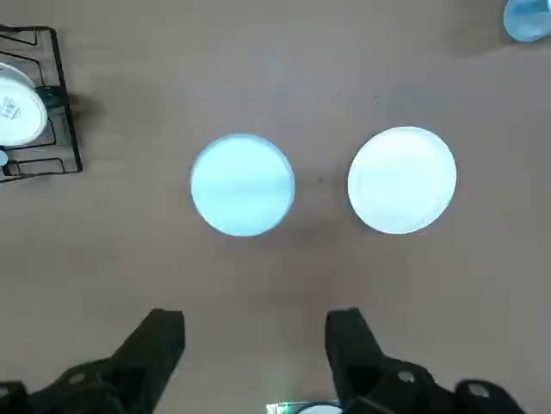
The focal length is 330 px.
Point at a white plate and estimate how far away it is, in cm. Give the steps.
Location: (402, 176)
Edges: (348, 180), (455, 180)
Apparent size = 455 - 348 = 107 px
Actual size ≈ 18.2 cm
Depth = focal length * actual size / apparent size = 330 * 18.2 / 107 = 56.1 cm
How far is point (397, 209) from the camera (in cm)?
59.1
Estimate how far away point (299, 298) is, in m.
0.641
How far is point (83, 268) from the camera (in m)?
0.628
